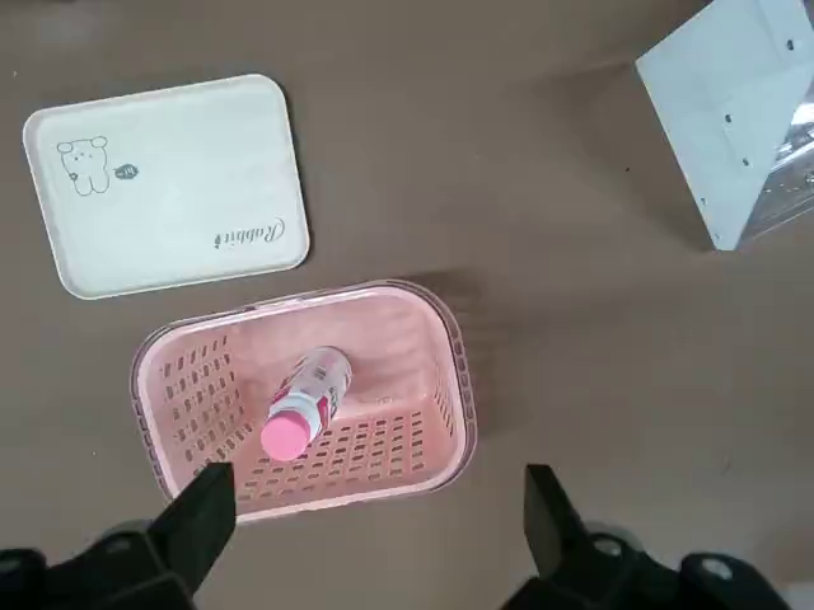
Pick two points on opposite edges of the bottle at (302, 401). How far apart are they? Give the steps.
Actual span ≈ 5.6 cm
Edges: (280, 388), (331, 418)
Apparent span = sqrt((331 - 280)^2 + (418 - 388)^2) = 59 px
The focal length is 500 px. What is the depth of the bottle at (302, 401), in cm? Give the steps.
Distance = focal length * actual span / apparent span = 500 * 5.6 / 59 = 47.5 cm
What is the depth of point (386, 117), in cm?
56.3
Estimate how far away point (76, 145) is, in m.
0.568
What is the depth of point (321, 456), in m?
0.544
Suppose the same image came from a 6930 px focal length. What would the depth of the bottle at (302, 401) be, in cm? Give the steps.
Distance = focal length * actual span / apparent span = 6930 * 5.6 / 59 = 657.8 cm
